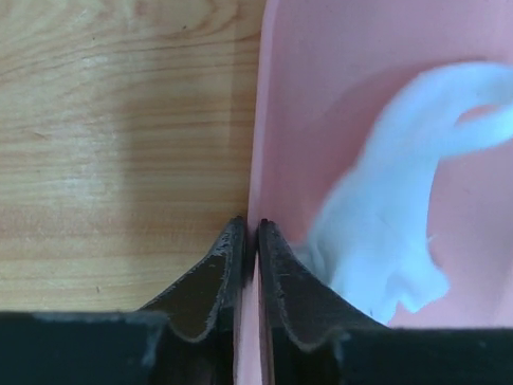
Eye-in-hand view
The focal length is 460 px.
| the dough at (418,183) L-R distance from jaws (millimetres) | 55 right |
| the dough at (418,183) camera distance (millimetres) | 151 |
